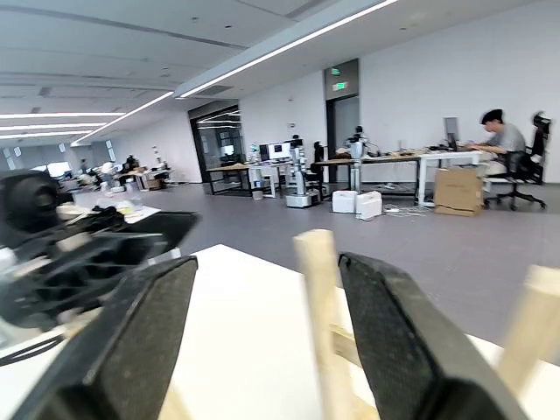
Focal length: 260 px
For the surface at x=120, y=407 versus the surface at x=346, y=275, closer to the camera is the surface at x=120, y=407.
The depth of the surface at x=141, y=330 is six centimetres.
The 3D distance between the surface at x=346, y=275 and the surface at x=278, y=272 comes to fifty-two centimetres.
